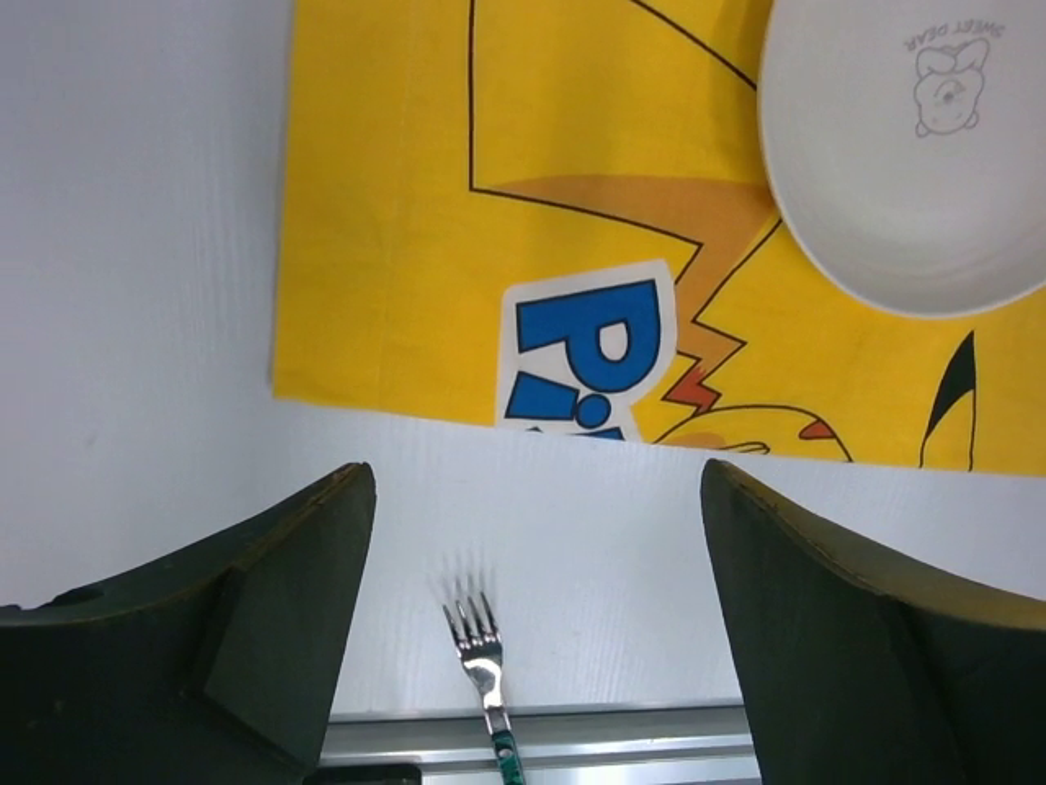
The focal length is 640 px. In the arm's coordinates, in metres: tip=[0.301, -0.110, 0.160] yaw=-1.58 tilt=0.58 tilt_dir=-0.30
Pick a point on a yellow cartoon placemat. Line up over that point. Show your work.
Yellow cartoon placemat: pixel (535, 237)
Going straight down, the gripper lands at: (478, 337)
Offset right in the picture ≈ 0.025 m
Offset up in the picture ≈ 0.042 m
Picture right, in the arm's axes = (cos(yaw), sin(yaw)) = (cos(-1.58), sin(-1.58)) = (-0.009, -1.000)
Picture up, in the arm's axes = (-sin(yaw), cos(yaw)) = (1.000, -0.009)
Move = offset right × picture right + offset up × picture up = 0.025 × (-0.009, -1.000) + 0.042 × (1.000, -0.009) = (0.042, -0.025) m
New position = tip + move = (0.301, -0.110) + (0.042, -0.025) = (0.343, -0.135) m
Distance to move = √(0.042² + (-0.025)²) = 0.049 m
Lined up to begin with (within 0.02 m)? 0.049 ≥ 0.02, so no
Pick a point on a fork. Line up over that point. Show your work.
Fork: pixel (478, 636)
Going straight down, the gripper lands at: (478, 337)
Offset right in the picture ≈ -0.005 m
Offset up in the picture ≈ -0.167 m
Picture right, in the arm's axes = (cos(yaw), sin(yaw)) = (cos(-1.58), sin(-1.58)) = (-0.009, -1.000)
Picture up, in the arm's axes = (-sin(yaw), cos(yaw)) = (1.000, -0.009)
Move = offset right × picture right + offset up × picture up = -0.005 × (-0.009, -1.000) + (-0.167) × (1.000, -0.009) = (-0.167, 0.007) m
New position = tip + move = (0.301, -0.110) + (-0.167, 0.007) = (0.134, -0.103) m
Distance to move = √((-0.167)² + 0.007²) = 0.167 m
Lined up to begin with (within 0.02 m)? 0.167 ≥ 0.02, so no
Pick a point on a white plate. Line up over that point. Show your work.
White plate: pixel (902, 107)
Going straight down, the gripper lands at: (478, 337)
Offset right in the picture ≈ 0.184 m
Offset up in the picture ≈ 0.095 m
Picture right, in the arm's axes = (cos(yaw), sin(yaw)) = (cos(-1.58), sin(-1.58)) = (-0.009, -1.000)
Picture up, in the arm's axes = (-sin(yaw), cos(yaw)) = (1.000, -0.009)
Move = offset right × picture right + offset up × picture up = 0.184 × (-0.009, -1.000) + 0.095 × (1.000, -0.009) = (0.093, -0.185) m
New position = tip + move = (0.301, -0.110) + (0.093, -0.185) = (0.394, -0.295) m
Distance to move = √(0.093² + (-0.185)²) = 0.207 m
Lined up to begin with (within 0.02 m)? 0.207 ≥ 0.02, so no
